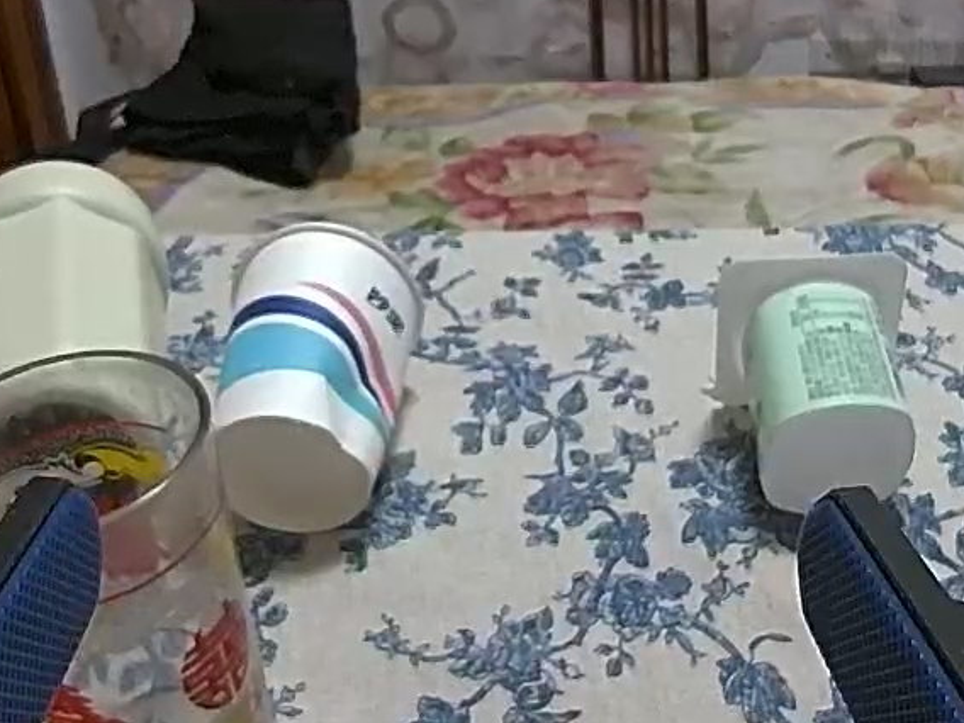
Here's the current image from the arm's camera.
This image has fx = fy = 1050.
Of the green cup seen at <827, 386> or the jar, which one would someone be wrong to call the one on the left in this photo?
the green cup
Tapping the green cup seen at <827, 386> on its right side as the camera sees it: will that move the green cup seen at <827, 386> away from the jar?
no
